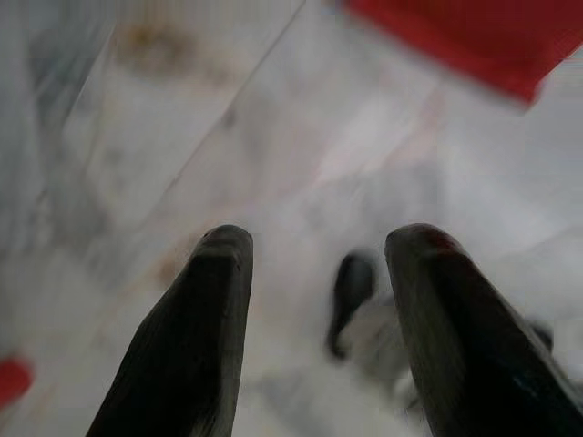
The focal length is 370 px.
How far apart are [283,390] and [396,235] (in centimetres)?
63.2

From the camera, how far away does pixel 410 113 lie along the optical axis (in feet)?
2.007

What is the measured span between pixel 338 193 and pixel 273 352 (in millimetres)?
300

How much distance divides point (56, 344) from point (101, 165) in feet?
1.436

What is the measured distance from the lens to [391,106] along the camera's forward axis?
614mm

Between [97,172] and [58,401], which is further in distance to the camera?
[58,401]

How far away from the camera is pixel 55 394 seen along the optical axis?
828mm

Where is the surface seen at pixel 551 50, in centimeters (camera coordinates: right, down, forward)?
(35.7, -23.0, 50.6)

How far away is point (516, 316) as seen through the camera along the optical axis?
64 mm

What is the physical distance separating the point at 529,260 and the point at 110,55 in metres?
0.805

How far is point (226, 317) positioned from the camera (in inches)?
2.53

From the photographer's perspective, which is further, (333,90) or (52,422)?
(52,422)

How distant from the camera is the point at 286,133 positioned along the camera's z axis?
2.068ft

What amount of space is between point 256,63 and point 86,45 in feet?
1.024

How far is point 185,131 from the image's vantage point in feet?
2.120

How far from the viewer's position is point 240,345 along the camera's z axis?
0.082 metres

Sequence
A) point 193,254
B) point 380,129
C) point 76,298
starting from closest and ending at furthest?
point 193,254 → point 380,129 → point 76,298

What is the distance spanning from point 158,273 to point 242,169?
24.4cm

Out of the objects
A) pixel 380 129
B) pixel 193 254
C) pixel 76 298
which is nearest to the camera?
pixel 193 254

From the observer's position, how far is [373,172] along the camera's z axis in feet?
2.037

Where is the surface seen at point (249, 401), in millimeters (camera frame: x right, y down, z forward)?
(-77, 329, 659)

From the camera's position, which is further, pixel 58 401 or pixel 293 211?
pixel 58 401

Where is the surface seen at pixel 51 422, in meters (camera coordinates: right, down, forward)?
(-0.539, 0.460, 0.831)
